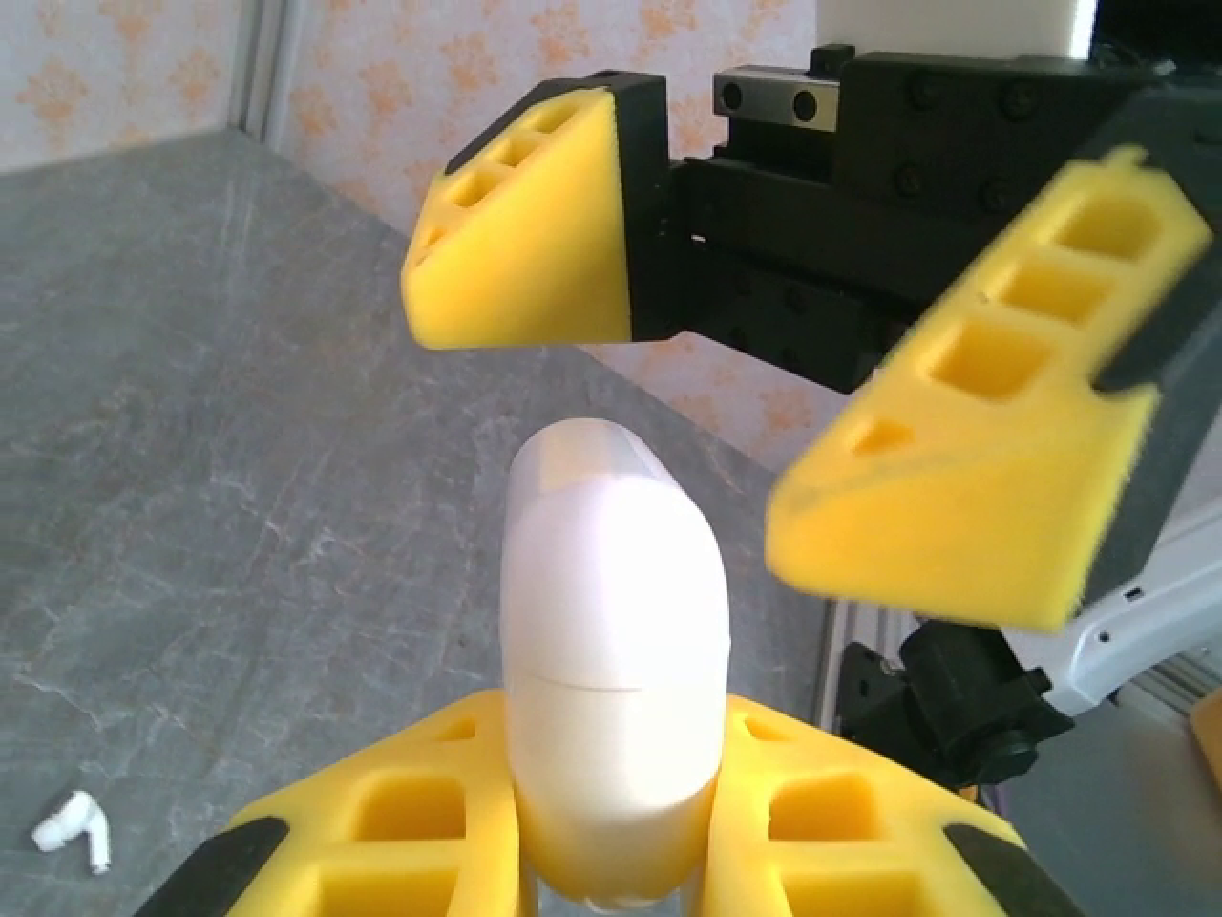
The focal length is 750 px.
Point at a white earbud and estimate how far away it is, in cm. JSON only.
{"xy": [73, 826], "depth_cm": 29.6}
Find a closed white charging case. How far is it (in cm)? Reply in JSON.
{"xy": [611, 631], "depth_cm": 6.0}
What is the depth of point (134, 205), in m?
0.587
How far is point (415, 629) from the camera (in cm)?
43.7
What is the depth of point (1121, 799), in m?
0.616
